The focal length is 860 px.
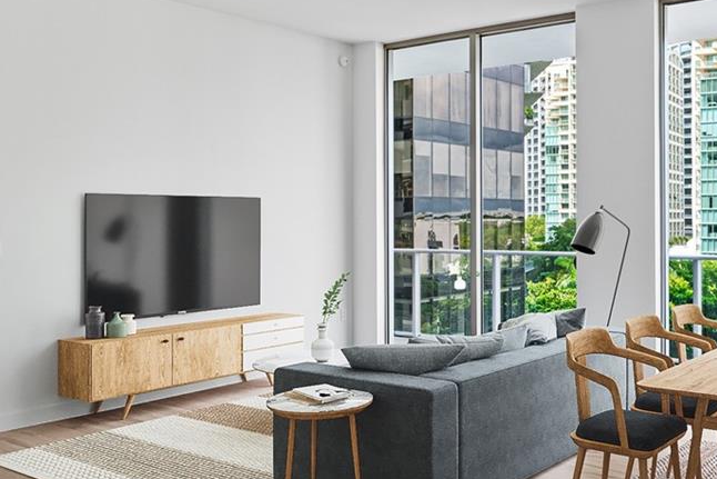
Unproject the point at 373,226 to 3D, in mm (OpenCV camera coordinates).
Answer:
(163, -120, 7653)

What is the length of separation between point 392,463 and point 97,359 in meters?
2.61

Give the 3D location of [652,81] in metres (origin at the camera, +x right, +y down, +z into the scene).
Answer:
(2.05, -1.10, 5.73)

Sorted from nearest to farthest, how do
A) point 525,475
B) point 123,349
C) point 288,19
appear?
point 525,475
point 123,349
point 288,19

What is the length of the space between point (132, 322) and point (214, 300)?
75 cm

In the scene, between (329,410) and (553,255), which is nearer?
(329,410)

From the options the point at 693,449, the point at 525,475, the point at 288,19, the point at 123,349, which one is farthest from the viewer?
the point at 288,19

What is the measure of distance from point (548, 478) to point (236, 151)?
375 centimetres

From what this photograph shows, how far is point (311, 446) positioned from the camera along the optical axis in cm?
387

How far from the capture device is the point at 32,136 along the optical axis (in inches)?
221

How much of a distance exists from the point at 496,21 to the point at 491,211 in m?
1.54

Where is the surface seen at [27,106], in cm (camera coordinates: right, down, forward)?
(-198, -82, 557)

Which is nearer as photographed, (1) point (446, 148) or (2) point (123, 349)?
(2) point (123, 349)

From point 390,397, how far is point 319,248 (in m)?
3.98

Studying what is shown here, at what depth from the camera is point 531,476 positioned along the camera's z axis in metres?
4.12

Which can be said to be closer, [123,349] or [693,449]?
[693,449]

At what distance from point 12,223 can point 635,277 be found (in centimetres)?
403

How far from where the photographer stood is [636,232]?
19.1 feet

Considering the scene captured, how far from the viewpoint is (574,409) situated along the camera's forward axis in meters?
4.39

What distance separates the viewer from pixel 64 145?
5.76m

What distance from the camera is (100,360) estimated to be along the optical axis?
5.59 metres

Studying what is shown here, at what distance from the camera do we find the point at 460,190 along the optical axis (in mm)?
7234

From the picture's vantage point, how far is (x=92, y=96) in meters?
5.90
